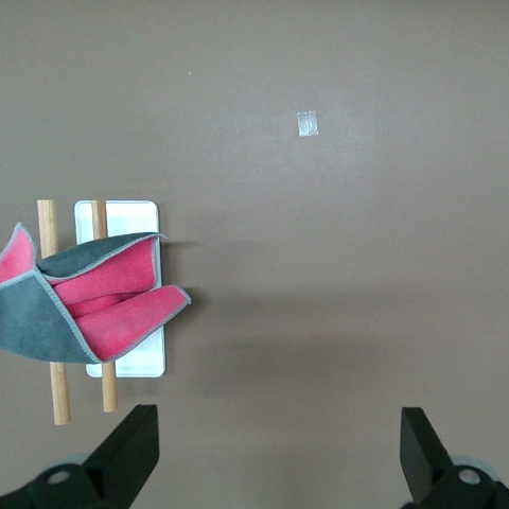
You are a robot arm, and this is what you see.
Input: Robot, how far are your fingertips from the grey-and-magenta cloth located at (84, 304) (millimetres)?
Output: 344 mm
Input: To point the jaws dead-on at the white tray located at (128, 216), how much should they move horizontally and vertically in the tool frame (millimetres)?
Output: left by 223 mm / up by 84 mm
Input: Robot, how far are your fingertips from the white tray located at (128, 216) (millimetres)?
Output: 445 mm
